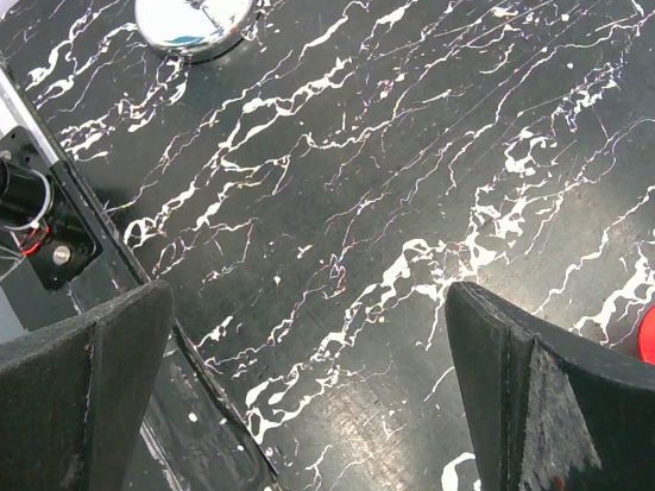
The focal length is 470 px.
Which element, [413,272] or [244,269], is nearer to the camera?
[413,272]

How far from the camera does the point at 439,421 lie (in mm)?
358

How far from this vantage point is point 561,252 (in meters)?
0.363

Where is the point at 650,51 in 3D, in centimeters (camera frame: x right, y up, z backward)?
(27.0, 16.2, -38.0)

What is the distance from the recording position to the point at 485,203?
0.385 metres

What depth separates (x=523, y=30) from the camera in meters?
0.411

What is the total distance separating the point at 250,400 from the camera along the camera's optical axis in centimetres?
39.6

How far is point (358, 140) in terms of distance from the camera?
42.5 cm

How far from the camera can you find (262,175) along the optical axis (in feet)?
1.446

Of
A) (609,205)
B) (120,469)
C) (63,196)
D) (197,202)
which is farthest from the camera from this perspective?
(63,196)

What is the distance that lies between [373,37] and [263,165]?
6.45 inches

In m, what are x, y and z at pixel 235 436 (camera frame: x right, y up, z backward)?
(-0.077, -0.160, -0.395)

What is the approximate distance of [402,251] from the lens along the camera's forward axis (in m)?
0.393

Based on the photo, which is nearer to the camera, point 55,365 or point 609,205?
point 55,365

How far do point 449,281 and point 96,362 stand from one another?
0.316 meters

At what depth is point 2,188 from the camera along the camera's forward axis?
1.368 feet

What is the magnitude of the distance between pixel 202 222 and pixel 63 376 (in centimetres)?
36.8

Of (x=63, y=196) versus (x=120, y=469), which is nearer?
(x=120, y=469)

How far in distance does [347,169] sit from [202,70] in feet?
0.649

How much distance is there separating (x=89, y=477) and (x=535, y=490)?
8.9 cm

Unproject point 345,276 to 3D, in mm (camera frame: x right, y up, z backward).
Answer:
(15, -26, -400)

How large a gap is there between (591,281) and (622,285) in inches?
0.85

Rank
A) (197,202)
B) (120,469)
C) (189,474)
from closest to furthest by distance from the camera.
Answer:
(120,469), (189,474), (197,202)
